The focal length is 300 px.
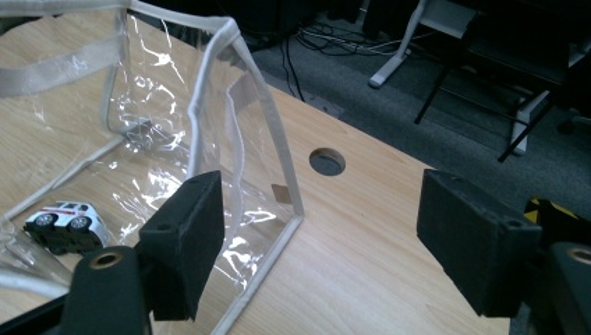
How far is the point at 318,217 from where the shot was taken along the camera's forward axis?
0.346 metres

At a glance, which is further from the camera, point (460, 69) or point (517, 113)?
point (460, 69)

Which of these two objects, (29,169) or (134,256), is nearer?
(134,256)

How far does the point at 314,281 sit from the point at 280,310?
43mm

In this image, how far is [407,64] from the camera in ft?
5.769

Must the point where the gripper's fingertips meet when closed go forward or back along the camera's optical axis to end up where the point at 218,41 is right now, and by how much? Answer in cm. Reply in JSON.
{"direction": "forward", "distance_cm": 7.2}

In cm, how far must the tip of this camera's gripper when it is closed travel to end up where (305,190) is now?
25.4

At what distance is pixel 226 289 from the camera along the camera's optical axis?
0.283 m

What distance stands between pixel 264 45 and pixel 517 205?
139.9 centimetres

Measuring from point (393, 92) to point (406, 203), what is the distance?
1.326 meters

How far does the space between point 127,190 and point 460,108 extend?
1658 millimetres

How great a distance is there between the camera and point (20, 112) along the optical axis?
37.4cm

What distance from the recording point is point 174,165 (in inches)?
14.09

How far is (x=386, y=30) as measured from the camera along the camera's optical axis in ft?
6.087

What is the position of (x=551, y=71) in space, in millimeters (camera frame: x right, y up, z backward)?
(969, 360, -1137)

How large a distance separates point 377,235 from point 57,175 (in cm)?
35.7

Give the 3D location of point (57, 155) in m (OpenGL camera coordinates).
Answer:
(-0.271, 0.013, -0.343)

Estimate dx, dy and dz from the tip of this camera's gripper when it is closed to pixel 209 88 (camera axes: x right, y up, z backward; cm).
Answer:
(-5.6, 5.0, -5.4)

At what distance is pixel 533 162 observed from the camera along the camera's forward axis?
1.397m

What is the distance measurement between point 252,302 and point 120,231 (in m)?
0.151

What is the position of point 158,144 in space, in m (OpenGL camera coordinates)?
(-0.168, 0.028, -0.371)

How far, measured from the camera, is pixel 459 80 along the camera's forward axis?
1.741 meters

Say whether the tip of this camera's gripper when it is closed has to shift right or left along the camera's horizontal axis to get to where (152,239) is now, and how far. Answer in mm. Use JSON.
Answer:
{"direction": "left", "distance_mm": 39}

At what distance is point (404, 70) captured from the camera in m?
1.720

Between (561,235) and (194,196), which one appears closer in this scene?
(194,196)

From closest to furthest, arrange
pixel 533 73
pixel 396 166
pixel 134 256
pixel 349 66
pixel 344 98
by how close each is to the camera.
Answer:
pixel 134 256, pixel 396 166, pixel 533 73, pixel 344 98, pixel 349 66

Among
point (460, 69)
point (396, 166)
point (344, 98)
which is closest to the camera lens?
point (396, 166)
